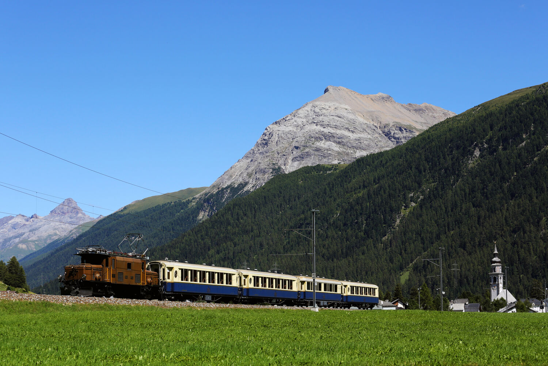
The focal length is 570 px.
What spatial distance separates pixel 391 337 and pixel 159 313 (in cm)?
1803

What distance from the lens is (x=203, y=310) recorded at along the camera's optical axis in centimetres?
4525

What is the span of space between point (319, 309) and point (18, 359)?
45079mm

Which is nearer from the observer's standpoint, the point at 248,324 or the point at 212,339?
the point at 212,339

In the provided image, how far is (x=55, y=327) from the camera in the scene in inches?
1073

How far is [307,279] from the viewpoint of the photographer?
77438mm

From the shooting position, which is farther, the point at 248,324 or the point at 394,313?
the point at 394,313

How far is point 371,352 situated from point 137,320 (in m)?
16.8

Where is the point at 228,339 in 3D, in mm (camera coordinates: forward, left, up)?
(24109, 1953, -6654)

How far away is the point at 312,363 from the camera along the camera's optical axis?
1767 centimetres

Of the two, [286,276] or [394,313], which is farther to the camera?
[286,276]

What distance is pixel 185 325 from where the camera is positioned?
31.0 m

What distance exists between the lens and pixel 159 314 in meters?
37.6

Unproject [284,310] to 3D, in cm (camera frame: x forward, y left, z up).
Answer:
(5309, -101, -1198)

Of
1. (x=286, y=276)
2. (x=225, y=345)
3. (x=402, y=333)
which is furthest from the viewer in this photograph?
(x=286, y=276)

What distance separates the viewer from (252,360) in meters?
17.9

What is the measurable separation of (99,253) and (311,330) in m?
26.3

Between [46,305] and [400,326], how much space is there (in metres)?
24.0

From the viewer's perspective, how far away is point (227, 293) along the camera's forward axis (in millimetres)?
61750

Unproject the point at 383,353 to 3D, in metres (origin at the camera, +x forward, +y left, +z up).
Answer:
(20.52, -3.98, -6.17)

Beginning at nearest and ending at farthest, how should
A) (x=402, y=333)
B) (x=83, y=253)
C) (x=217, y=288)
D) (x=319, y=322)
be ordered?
(x=402, y=333) → (x=319, y=322) → (x=83, y=253) → (x=217, y=288)

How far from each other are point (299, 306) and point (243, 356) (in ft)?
164

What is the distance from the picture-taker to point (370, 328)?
32.0 meters
